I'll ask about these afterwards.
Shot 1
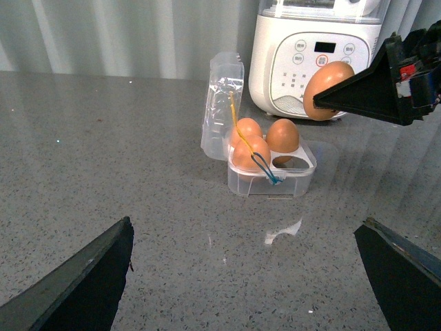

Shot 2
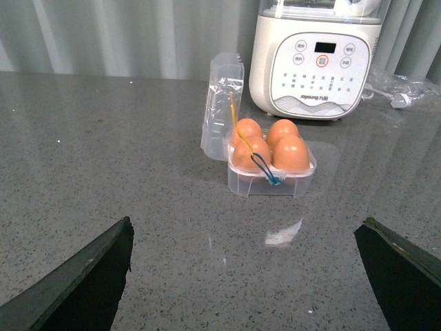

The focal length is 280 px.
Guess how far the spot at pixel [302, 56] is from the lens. About 431 millimetres
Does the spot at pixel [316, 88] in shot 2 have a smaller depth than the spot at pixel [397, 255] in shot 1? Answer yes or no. No
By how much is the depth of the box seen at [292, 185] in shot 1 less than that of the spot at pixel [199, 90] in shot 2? 352 millimetres
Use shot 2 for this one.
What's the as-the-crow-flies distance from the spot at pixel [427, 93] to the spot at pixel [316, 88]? About 337 millimetres
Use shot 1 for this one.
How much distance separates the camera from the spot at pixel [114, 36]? About 680 millimetres
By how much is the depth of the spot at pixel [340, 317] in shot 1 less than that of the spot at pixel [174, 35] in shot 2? 471 millimetres
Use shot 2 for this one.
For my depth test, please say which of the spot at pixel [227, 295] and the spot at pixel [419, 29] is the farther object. The spot at pixel [419, 29]
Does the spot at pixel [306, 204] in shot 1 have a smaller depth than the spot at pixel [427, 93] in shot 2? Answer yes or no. Yes
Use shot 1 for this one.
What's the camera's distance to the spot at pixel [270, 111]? About 504 millimetres
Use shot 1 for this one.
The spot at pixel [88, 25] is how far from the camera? About 666 millimetres
